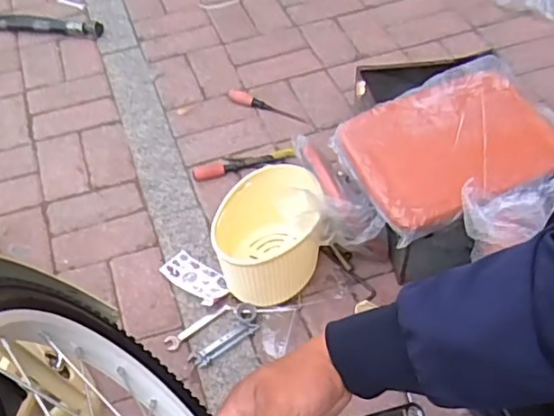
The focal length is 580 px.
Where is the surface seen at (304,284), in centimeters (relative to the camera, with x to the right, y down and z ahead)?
(4.8, 13.7, 98.6)

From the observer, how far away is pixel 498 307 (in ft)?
1.282

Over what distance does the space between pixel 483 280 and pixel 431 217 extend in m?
0.475

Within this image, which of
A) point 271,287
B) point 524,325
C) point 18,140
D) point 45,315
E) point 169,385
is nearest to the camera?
point 524,325

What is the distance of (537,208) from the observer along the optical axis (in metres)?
0.843

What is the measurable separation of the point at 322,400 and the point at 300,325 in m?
0.551

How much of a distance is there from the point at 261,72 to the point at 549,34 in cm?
66.9

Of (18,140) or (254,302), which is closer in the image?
(254,302)

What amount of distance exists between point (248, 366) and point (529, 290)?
1.995 ft

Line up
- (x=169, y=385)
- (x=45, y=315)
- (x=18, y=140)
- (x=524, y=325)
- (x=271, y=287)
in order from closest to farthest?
(x=524, y=325), (x=45, y=315), (x=169, y=385), (x=271, y=287), (x=18, y=140)

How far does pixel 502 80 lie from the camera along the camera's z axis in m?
1.008

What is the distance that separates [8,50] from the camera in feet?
5.068

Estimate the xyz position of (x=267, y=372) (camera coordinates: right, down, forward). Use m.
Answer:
(-0.007, 0.127, 0.427)

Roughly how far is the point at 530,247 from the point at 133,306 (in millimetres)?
751

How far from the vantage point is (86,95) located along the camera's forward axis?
143.6 cm

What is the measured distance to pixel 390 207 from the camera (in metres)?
0.883

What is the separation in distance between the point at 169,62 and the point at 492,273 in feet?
4.061

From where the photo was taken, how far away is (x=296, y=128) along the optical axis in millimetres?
1323

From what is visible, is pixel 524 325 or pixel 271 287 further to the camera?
pixel 271 287

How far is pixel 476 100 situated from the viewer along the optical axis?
984 millimetres

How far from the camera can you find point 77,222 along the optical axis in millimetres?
1159

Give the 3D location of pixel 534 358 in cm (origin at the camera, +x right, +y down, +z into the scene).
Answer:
(17.4, 10.3, 38.1)
